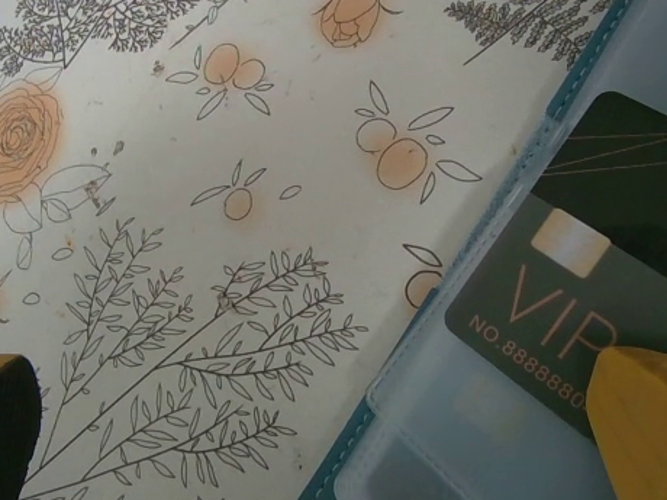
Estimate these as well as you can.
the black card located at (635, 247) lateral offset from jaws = 5.6 centimeters right
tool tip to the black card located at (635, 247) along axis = 1.3 centimeters
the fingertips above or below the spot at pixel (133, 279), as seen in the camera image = below
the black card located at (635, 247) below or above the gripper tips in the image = above
